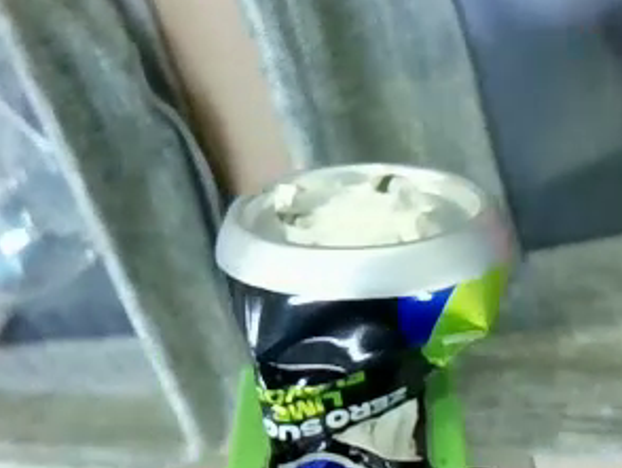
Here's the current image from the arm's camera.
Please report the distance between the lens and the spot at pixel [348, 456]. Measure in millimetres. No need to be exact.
113 millimetres

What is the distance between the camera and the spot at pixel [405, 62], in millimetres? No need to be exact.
263 millimetres

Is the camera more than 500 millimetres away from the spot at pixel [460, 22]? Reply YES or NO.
NO

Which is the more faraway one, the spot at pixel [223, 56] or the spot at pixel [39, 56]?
the spot at pixel [223, 56]

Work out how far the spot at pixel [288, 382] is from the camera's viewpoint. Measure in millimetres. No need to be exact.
114 millimetres

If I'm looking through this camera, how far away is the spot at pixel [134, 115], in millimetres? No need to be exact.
285 millimetres

